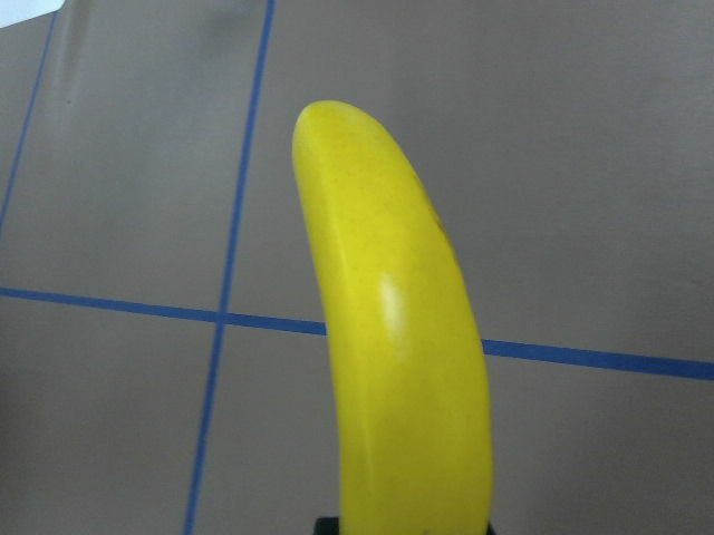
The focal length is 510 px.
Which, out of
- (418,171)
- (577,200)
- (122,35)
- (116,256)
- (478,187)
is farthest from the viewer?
(122,35)

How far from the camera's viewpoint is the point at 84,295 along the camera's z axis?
56.1cm

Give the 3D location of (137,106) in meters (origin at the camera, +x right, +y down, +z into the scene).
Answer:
(-0.251, -0.183, 0.589)

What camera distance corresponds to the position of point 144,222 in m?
0.54

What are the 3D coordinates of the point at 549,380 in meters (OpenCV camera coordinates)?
(0.124, 0.074, 0.331)

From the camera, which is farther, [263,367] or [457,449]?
[263,367]

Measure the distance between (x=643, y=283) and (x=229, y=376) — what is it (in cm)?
32.8

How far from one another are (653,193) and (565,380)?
13.2cm

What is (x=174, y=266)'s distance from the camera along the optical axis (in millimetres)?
507

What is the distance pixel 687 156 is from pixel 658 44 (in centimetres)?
8.4

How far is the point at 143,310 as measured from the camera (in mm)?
517

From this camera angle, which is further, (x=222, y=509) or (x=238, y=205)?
(x=238, y=205)

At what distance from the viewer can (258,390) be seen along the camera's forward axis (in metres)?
0.43

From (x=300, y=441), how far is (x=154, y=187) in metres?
0.31

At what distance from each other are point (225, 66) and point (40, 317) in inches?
13.95

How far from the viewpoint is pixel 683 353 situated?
0.990 feet

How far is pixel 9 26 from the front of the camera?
30.54 inches

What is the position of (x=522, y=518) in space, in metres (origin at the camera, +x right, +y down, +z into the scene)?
(0.104, 0.159, 0.322)

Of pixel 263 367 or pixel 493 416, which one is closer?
pixel 493 416

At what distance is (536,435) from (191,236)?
1.169 feet

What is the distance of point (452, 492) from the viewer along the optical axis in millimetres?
101

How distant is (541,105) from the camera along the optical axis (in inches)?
14.66

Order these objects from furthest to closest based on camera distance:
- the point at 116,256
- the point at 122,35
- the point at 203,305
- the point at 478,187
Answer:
the point at 122,35 → the point at 116,256 → the point at 203,305 → the point at 478,187
